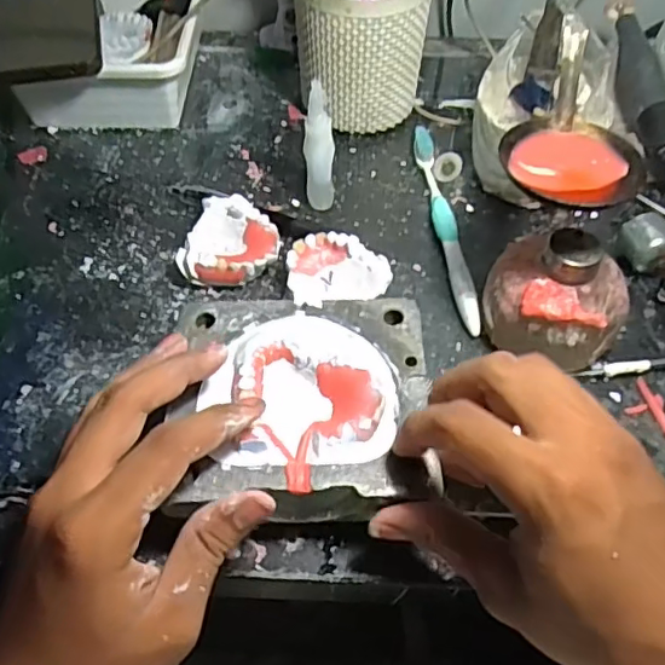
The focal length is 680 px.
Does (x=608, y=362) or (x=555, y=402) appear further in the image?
(x=608, y=362)

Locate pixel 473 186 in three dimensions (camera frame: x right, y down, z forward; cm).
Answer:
(10.0, -10.3, 47.9)

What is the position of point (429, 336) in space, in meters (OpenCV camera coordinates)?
(0.058, 0.003, 0.402)

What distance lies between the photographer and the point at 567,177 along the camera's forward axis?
13.43 inches

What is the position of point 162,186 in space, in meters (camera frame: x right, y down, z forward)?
(-0.120, -0.103, 0.479)

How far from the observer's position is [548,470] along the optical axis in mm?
236

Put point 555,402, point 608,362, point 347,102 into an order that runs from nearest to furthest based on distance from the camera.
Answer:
point 555,402
point 608,362
point 347,102

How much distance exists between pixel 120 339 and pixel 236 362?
9.5 centimetres

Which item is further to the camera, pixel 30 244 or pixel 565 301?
pixel 30 244

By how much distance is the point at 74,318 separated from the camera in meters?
0.407

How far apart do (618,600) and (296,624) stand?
24.8 cm

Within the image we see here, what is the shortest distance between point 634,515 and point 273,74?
0.455m

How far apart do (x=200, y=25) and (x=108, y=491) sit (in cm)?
48.1

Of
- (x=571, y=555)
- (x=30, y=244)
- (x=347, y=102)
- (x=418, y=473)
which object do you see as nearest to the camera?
(x=571, y=555)

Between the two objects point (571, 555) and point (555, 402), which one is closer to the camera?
point (571, 555)

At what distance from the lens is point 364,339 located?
35.1 cm

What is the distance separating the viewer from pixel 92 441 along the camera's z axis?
27.0cm

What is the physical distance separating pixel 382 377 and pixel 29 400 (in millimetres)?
195

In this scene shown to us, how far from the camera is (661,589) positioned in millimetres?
232

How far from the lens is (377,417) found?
0.320m

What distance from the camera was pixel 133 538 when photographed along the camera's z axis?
25.4cm

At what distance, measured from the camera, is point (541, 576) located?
0.241 metres

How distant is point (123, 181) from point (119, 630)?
0.324 metres
